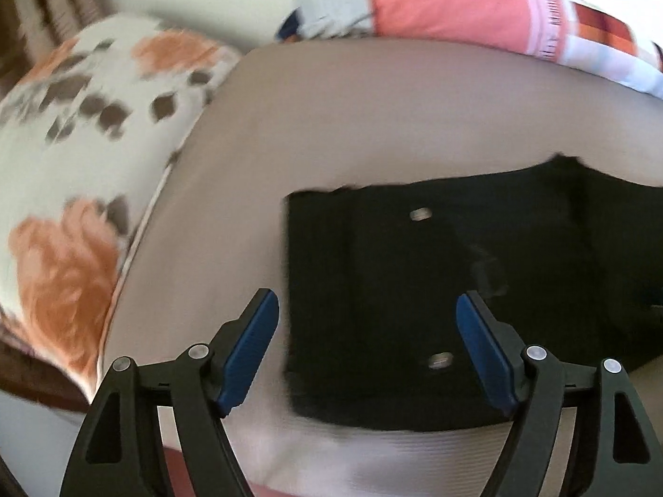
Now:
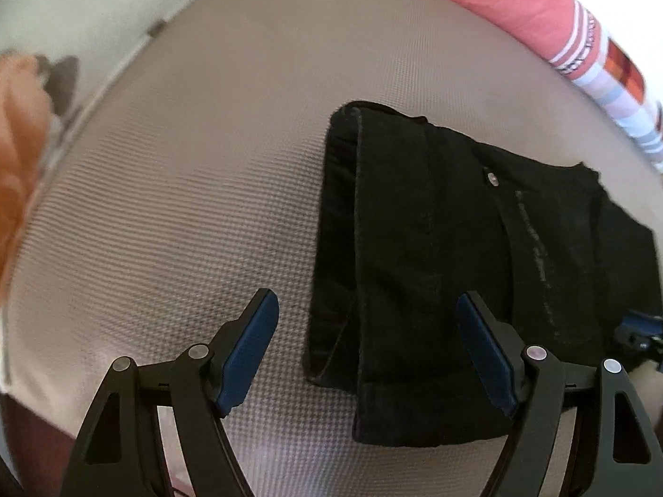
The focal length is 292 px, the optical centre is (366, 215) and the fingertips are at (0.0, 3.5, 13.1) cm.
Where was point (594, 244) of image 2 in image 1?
[581, 232]
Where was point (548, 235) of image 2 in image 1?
[505, 245]
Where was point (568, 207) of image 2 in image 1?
[535, 207]
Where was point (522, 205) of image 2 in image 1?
[458, 228]
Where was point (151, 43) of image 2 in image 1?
[173, 170]
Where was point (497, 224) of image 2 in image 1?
[429, 255]
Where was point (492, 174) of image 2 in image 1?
[423, 208]
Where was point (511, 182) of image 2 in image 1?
[449, 208]
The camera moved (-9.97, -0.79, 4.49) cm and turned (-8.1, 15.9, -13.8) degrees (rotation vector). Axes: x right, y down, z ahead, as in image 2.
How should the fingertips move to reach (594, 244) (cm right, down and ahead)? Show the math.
In image 1: (581, 232)
Lens distortion: too large to triangulate
Depth ≈ 22.1 cm
Right of the camera ≈ 22.4 cm
Down from the camera ≈ 2.8 cm
From the fingertips = (right, down, depth) - fingertips = (22.4, 2.8, 22.1) - (0.0, 3.5, 13.1) = (22.4, -0.7, 9.0) cm
Between the fingers? no
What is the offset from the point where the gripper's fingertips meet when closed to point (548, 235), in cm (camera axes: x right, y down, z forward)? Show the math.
In image 1: (505, 245)
Lens distortion: too large to triangulate
Depth ≈ 18.7 cm
Right of the camera ≈ 13.6 cm
Down from the camera ≈ 1.5 cm
From the fingertips = (right, down, depth) - fingertips = (13.6, 1.5, 18.7) - (0.0, 3.5, 13.1) = (13.6, -2.0, 5.6) cm
Between the fingers? no
